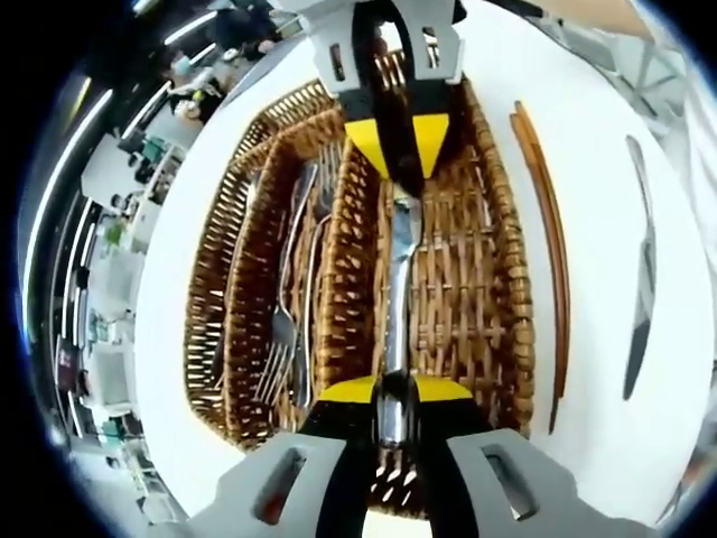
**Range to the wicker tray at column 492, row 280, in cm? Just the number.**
11.7

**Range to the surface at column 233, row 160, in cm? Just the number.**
19.6

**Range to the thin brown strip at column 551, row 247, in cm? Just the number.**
11.3

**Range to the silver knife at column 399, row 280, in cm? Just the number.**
13.5

